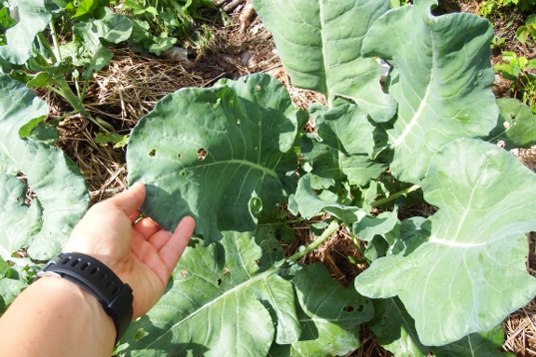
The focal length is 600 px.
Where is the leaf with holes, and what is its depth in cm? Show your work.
Position in the image: (216, 154)
Endpoints: (142, 208), (300, 111)
Apparent size = √((300 - 142)² + (208 - 111)²) = 185 px
True size ≈ 15.5 cm
Depth = focal length · true size / apparent size = 600 · 15.5 / 185 = 50.3 cm
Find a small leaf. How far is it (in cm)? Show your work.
Position in the image: (322, 206)
Endpoints: (292, 195), (360, 219)
Apparent size = √((360 - 292)² + (219 - 195)²) = 72 px
True size ≈ 5.9 cm
Depth = focal length · true size / apparent size = 600 · 5.9 / 72 = 49.2 cm
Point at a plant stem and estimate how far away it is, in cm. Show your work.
Position in the image: (74, 101)
Endpoints: (55, 83), (109, 131)
Apparent size = √((109 - 55)² + (131 - 83)²) = 72 px
True size ≈ 8.2 cm
Depth = focal length · true size / apparent size = 600 · 8.2 / 72 = 68.3 cm
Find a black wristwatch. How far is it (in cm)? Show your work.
Position in the image: (95, 284)
Endpoints: (56, 255), (132, 314)
Apparent size = √((132 - 56)² + (314 - 255)²) = 96 px
True size ≈ 7.2 cm
Depth = focal length · true size / apparent size = 600 · 7.2 / 96 = 45.0 cm
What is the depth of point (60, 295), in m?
0.439
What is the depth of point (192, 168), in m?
0.491
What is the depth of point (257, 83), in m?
0.507
